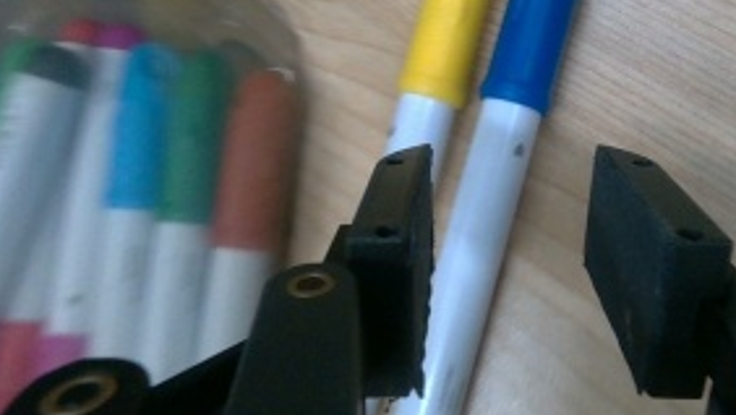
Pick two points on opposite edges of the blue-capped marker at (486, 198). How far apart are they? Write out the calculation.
Physical size ≈ 1.4 cm
Endpoints: (457, 190), (515, 206)
Size in the image = sqrt((515 - 457)^2 + (206 - 190)^2) = 60 px
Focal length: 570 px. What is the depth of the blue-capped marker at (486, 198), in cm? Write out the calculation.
Distance from the camera = focal length * physical size / size in the image = 570 * 1.4 / 60 = 13.3 cm
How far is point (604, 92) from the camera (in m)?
0.140
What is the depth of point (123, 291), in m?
0.149
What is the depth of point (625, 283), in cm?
8.6
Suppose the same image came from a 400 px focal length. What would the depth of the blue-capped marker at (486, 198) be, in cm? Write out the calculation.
Distance from the camera = focal length * physical size / size in the image = 400 * 1.4 / 60 = 9.3 cm
